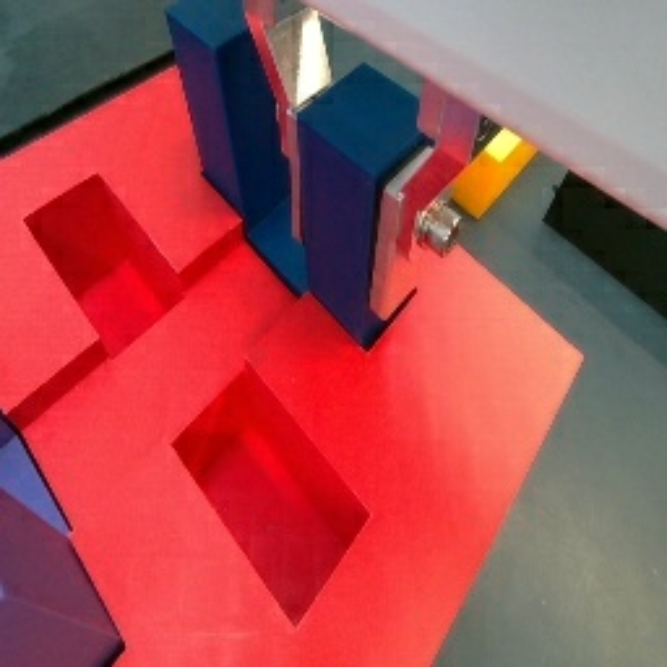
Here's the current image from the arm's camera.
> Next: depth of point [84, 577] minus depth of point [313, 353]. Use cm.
-4.2 cm.
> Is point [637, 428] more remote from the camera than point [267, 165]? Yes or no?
Yes.
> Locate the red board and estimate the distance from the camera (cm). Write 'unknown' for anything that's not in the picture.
[441, 446], 14.1 cm
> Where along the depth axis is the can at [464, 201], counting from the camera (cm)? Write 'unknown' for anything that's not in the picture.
unknown
